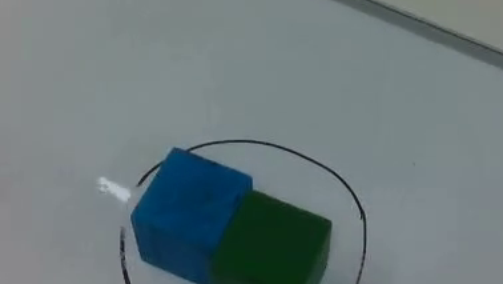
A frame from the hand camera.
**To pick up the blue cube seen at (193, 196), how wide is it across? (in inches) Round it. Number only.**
2

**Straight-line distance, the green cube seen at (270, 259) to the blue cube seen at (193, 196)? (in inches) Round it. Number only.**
2

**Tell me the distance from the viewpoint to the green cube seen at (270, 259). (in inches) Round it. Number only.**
16

